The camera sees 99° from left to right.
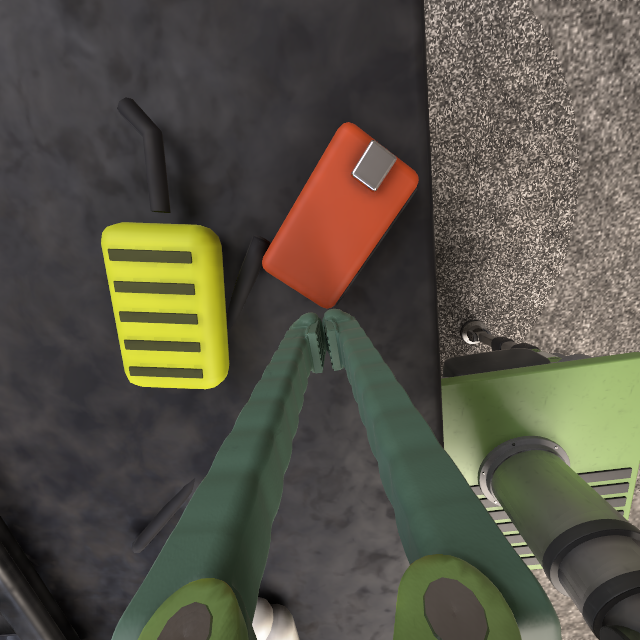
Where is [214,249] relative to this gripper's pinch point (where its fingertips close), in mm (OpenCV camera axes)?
(-97, -76, 9)

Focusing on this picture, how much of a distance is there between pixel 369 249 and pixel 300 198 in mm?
72

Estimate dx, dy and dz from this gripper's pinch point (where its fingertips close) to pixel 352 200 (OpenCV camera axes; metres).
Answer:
(0.023, -0.112, -0.007)

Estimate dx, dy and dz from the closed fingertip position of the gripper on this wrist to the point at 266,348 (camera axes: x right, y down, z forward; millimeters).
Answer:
(-63, 18, 69)

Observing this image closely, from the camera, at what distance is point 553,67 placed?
32.64 inches

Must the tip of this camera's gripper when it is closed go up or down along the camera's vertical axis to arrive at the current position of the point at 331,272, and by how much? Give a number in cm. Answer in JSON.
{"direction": "up", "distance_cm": 5.6}

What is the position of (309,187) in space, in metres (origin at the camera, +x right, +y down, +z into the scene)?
(-0.009, -0.109, 0.225)

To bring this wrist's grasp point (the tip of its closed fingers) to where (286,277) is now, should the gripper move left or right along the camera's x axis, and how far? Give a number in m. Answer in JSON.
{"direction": "left", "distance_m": 0.034}

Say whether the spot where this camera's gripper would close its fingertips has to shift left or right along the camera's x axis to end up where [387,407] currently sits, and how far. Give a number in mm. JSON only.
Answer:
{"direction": "right", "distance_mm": 22}

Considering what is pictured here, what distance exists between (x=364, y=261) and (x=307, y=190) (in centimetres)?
7.6

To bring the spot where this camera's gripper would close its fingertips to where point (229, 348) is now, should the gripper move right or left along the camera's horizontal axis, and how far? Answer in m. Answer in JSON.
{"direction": "left", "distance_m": 0.104}

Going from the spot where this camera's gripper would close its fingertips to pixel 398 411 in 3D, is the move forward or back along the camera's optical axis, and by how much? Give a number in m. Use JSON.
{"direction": "back", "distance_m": 0.133}

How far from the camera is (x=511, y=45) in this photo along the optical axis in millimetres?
815

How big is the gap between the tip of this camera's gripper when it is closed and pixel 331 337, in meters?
0.038

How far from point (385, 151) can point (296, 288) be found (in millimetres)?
130

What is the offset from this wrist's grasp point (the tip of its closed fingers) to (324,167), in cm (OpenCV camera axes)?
(0.0, -13.6, -1.3)

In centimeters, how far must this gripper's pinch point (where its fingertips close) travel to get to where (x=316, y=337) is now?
3.8

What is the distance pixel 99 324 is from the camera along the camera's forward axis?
29.7cm

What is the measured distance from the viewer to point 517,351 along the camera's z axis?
67.8 centimetres

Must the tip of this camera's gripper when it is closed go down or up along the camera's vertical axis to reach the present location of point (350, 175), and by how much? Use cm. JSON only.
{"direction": "up", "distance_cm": 13.0}
